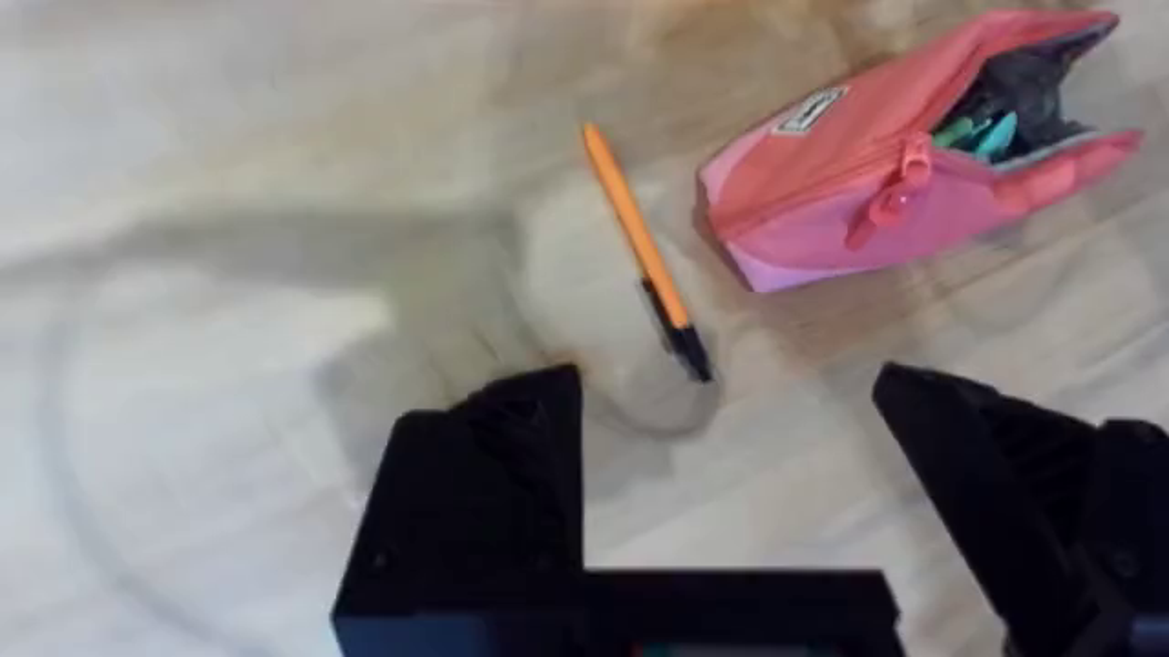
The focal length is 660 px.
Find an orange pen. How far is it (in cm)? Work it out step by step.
Location: (660, 285)
Opposite edges: (584, 124), (703, 381)
Size in pixels = √((703 − 584)² + (381 − 124)²) = 283 px
Actual size ≈ 14.6 cm
Depth = focal length × actual size ÷ size in pixels = 660 × 14.6 ÷ 283 = 34.0 cm
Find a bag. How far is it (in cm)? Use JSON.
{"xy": [842, 198], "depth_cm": 28.8}
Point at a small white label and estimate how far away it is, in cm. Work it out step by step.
Location: (797, 121)
Opposite edges: (781, 134), (845, 87)
Size in pixels = √((845 − 781)² + (134 − 87)²) = 79 px
Actual size ≈ 3.9 cm
Depth = focal length × actual size ÷ size in pixels = 660 × 3.9 ÷ 79 = 32.6 cm
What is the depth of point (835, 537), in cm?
39.2
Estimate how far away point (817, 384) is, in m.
0.38
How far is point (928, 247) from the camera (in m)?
0.34
